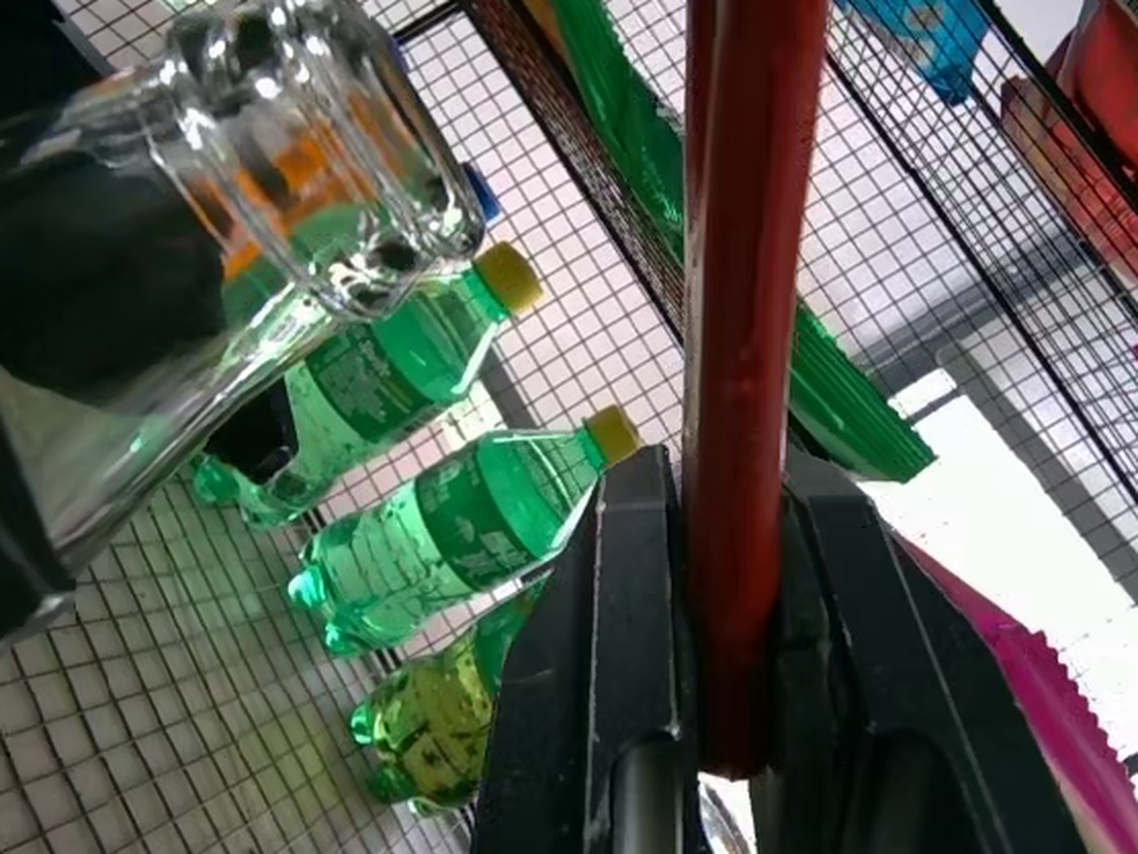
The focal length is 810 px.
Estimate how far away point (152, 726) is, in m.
0.24
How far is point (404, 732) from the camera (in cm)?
31.2
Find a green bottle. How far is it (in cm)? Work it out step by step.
Position in the image: (383, 377)
Edge pixels: (211, 503), (531, 270)
Apparent span = √((531 - 211)² + (503 - 270)²) = 396 px
True span ≈ 16.4 cm
Depth = focal length · true span / apparent span = 810 · 16.4 / 396 = 33.5 cm
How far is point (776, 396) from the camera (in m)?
0.06
